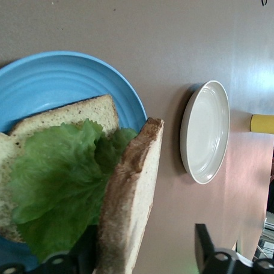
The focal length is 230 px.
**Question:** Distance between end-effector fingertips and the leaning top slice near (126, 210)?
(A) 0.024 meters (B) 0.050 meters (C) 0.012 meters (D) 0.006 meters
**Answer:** (B)

